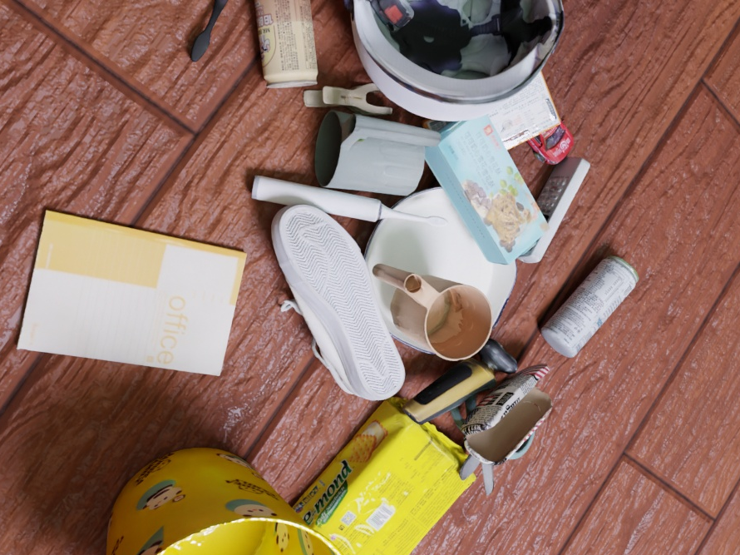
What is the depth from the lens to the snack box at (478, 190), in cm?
89.5
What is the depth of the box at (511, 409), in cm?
95.6
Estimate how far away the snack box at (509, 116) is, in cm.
91.8
